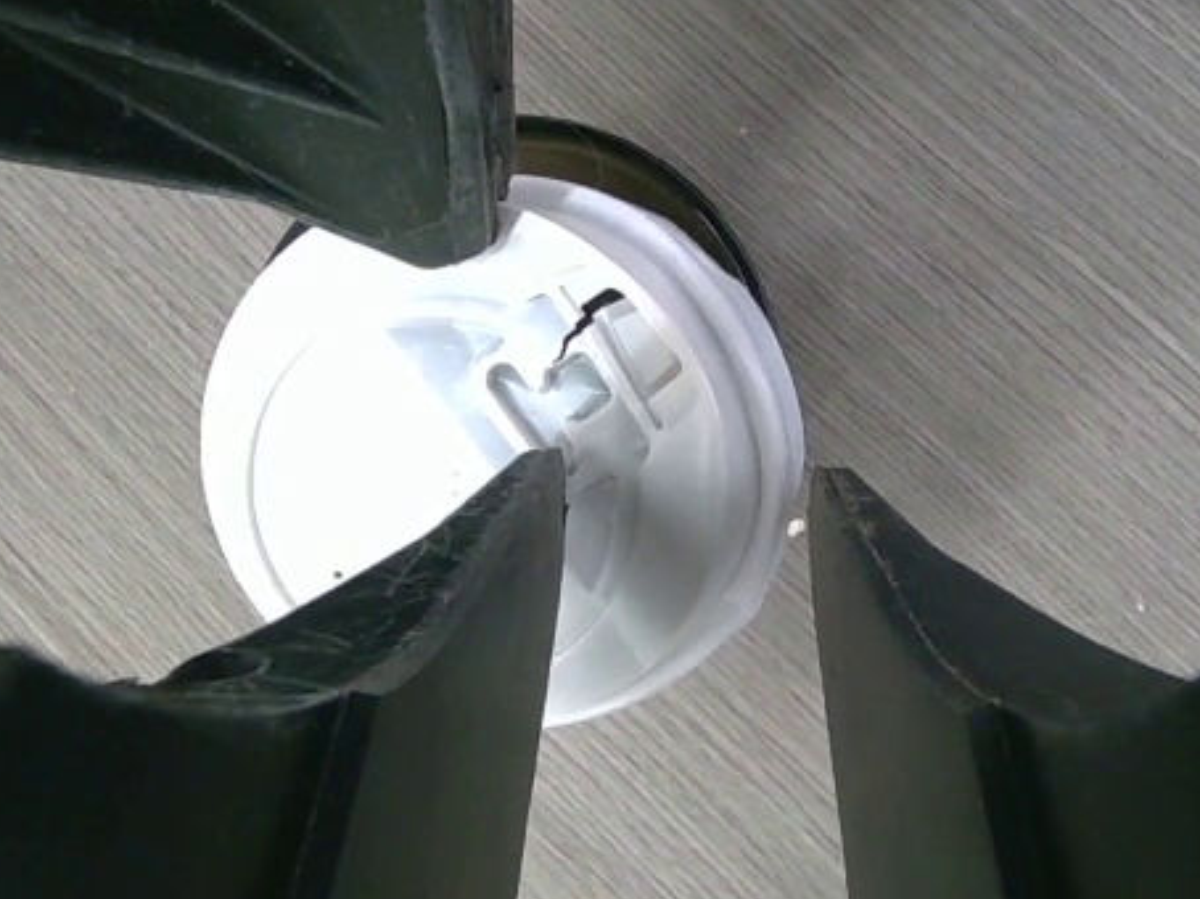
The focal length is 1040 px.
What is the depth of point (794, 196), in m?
0.249
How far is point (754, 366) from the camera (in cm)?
14.9
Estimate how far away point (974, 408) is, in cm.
24.4
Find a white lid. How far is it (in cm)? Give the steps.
Position in the image: (371, 390)
Edges: (229, 327), (784, 540)
Size in pixels = √((784 − 229)² + (540 − 327)²) = 594 px
Physical size ≈ 8.9 cm
Distance = focal length × physical size / size in pixels = 1040 × 8.9 / 594 = 15.6 cm
